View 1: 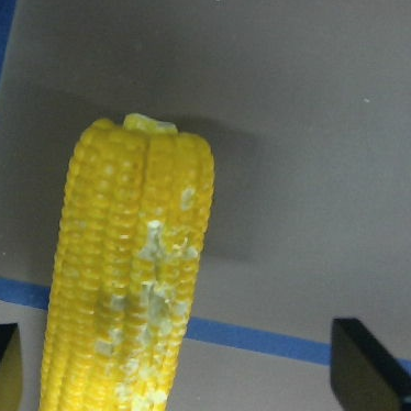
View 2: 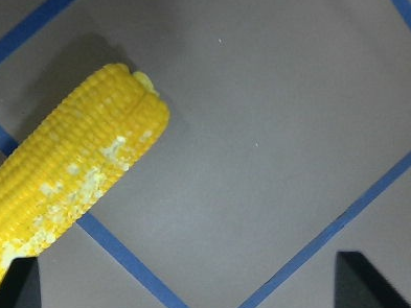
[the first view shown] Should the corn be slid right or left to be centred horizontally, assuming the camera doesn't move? Right
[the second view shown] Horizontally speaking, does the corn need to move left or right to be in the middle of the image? Right
